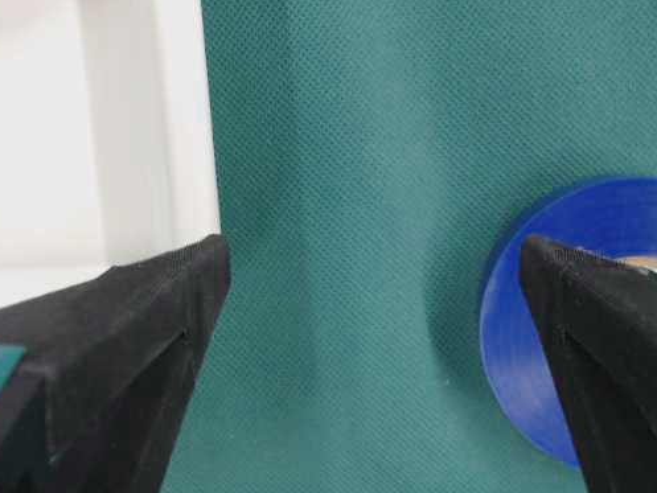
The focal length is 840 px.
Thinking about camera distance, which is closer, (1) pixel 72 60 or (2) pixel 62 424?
(2) pixel 62 424

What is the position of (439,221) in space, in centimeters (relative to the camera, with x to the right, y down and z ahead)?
(2.9, -0.7, 22.0)

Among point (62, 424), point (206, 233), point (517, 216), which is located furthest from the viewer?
point (517, 216)

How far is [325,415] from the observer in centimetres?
22.9

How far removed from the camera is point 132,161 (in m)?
0.225

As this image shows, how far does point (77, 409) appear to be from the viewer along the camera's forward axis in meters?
0.103

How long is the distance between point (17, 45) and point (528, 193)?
0.140 meters

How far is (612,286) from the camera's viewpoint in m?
0.124

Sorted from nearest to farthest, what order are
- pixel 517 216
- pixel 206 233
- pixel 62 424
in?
pixel 62 424 → pixel 206 233 → pixel 517 216

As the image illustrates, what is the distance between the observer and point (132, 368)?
0.120 meters

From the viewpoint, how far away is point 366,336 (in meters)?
0.225

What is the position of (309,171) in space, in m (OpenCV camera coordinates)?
(-0.005, -0.020, 0.221)

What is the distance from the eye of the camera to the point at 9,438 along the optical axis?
0.287 feet

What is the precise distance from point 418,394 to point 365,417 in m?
0.016

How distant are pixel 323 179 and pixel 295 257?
2.2 centimetres

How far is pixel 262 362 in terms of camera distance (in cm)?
22.9

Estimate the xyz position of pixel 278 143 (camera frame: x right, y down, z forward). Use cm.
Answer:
(-1.3, -2.7, 22.1)

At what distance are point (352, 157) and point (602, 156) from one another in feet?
0.211

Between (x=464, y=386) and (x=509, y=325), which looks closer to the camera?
(x=509, y=325)

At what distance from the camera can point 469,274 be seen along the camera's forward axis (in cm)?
22.1

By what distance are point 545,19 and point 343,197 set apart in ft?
0.226

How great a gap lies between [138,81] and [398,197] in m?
0.075

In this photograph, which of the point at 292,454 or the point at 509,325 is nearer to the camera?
the point at 509,325
